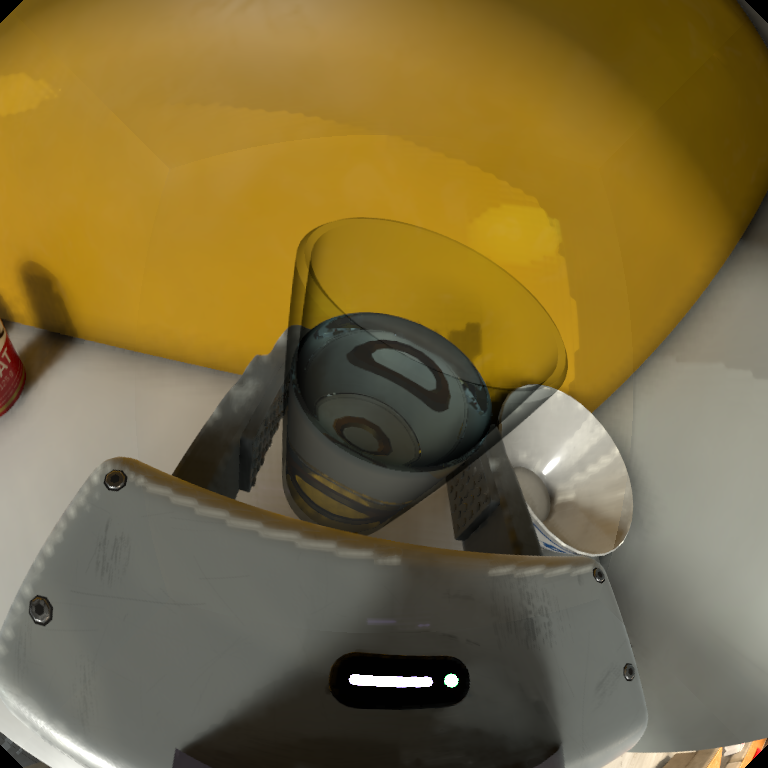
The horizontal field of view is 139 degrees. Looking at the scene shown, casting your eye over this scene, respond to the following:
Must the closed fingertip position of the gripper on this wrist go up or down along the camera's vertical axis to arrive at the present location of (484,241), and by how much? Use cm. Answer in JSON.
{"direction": "up", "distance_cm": 8.3}

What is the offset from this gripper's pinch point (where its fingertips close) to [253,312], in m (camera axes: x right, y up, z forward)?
(-0.096, 0.045, 0.075)

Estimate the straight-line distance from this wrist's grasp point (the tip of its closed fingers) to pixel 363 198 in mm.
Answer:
101

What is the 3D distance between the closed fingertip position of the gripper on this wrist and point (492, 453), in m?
0.07

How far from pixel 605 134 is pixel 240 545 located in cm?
24.6

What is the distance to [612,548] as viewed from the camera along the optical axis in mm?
182

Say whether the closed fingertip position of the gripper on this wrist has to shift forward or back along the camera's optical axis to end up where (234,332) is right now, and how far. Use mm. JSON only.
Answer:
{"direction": "forward", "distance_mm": 89}

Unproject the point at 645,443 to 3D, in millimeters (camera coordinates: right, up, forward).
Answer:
(271, -62, 247)

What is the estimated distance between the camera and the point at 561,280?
201mm

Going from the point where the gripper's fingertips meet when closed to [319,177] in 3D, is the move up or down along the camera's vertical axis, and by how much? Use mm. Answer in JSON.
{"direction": "up", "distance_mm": 109}

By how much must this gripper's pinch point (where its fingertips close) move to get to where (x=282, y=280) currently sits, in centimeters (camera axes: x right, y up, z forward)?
(-6.7, 6.2, 5.7)

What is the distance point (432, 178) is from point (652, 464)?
0.32 metres

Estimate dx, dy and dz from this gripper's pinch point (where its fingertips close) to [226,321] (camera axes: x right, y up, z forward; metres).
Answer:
(-0.121, 0.041, 0.080)

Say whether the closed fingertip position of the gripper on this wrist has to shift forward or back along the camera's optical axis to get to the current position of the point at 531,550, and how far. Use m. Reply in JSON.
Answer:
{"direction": "back", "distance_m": 0.079}

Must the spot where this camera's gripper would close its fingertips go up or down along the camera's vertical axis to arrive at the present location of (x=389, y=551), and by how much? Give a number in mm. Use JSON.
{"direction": "down", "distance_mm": 35}

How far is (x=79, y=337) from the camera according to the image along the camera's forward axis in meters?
0.22

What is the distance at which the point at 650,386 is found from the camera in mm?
253

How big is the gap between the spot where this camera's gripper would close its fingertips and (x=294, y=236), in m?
0.10

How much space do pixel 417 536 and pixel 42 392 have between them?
369 millimetres

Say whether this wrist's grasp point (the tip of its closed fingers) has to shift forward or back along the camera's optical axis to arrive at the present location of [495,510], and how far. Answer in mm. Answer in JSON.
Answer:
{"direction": "back", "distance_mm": 64}
